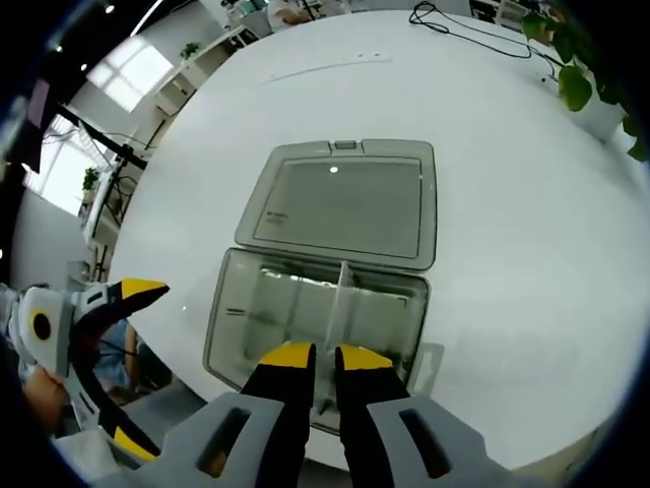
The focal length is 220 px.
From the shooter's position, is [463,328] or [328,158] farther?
[328,158]

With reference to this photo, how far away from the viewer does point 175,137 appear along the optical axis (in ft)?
1.474

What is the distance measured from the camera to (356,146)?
181mm

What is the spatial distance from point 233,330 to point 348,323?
0.108 m

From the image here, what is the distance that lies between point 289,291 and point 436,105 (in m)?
0.277

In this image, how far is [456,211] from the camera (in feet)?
0.529

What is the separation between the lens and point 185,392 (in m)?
0.193

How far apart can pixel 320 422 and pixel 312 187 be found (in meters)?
0.189

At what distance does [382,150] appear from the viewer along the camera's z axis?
0.173m

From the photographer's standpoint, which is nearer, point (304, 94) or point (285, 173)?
point (285, 173)

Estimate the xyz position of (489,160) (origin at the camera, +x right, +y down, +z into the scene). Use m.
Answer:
(0.168, -0.091, 0.160)

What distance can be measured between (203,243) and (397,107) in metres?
0.305

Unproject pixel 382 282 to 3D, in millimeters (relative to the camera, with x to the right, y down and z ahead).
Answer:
(42, 25, 155)

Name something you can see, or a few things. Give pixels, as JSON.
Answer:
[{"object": "divider", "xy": [335, 299]}]

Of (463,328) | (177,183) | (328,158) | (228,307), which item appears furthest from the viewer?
(177,183)

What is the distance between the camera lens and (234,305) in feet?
0.588

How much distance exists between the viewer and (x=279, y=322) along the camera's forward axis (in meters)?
0.184

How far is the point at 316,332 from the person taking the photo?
6.76 inches
